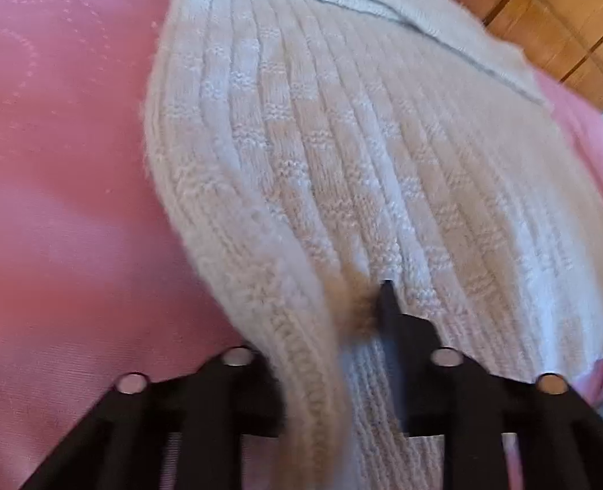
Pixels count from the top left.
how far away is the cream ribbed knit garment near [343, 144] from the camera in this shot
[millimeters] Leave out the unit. 161
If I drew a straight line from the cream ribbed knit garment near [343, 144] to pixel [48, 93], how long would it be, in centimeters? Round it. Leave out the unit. 14
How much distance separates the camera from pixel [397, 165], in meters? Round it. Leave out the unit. 0.17
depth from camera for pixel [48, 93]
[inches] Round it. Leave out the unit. 4
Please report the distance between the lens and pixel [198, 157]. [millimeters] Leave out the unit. 124
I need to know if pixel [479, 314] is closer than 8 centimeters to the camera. No
